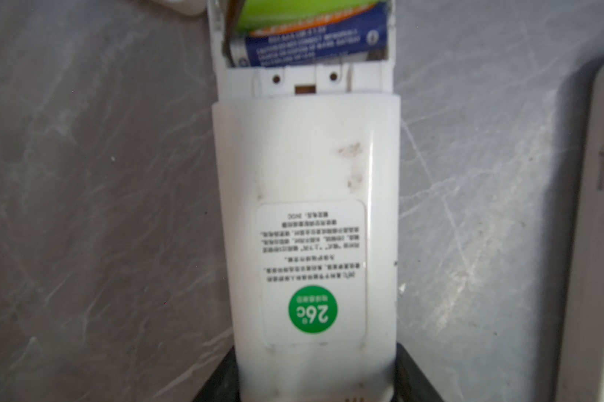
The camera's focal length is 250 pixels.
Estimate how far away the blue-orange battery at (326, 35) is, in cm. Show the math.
Real size: about 4.3 cm
Opposite edges: (231, 55), (386, 24)
Size in pixels = sqrt((386 - 231)^2 + (55 - 24)^2) = 158 px
Distance = focal length * real size / size in pixels = 250 * 4.3 / 158 = 6.8 cm
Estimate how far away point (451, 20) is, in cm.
7.5
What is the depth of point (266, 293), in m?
0.073
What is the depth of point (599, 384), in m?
0.073
